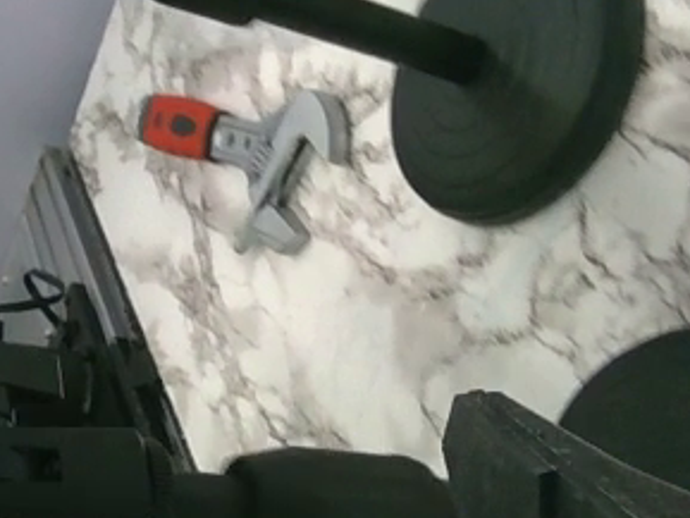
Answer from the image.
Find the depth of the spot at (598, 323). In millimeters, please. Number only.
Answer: 302
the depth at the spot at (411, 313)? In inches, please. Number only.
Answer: 15
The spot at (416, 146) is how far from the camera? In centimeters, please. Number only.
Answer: 36
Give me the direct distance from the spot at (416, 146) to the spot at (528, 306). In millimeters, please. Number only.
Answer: 77
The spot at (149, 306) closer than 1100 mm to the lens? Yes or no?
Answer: yes
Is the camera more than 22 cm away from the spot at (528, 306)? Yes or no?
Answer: yes
